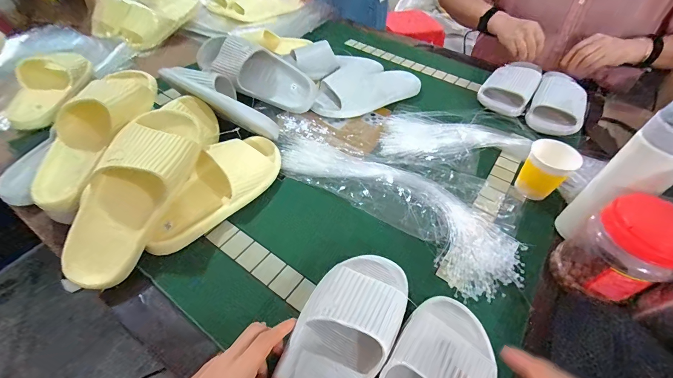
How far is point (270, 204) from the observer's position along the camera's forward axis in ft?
1.613

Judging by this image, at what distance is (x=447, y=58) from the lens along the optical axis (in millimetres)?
865

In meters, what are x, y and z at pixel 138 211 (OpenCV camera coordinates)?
(-0.249, 0.028, 0.392)

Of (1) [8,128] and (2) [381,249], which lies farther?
(1) [8,128]

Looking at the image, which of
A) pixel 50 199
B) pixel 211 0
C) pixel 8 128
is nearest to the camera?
pixel 50 199

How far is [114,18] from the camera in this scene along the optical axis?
2.504 feet

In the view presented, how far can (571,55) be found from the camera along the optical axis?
0.723 meters

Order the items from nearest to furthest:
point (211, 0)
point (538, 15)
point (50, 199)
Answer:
1. point (50, 199)
2. point (538, 15)
3. point (211, 0)

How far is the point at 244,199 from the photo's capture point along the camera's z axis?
1.564ft

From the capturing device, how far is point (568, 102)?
2.134 ft

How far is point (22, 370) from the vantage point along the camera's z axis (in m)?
0.934

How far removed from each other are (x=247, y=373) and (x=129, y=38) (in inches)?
36.07

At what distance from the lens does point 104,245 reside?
15.16 inches

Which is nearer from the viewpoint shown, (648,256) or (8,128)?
(648,256)

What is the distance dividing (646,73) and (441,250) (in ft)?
2.548

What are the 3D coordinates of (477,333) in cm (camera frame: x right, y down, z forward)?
(16.3, 16.6, 35.8)

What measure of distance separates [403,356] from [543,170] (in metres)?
0.374

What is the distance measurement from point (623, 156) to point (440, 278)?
27.1 centimetres

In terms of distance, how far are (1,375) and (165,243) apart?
101.4 centimetres

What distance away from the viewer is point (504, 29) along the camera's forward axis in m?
0.740

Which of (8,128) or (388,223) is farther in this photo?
(8,128)

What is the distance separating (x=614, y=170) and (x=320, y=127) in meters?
0.452

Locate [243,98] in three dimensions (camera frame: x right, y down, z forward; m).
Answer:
(-0.194, -0.191, 0.651)
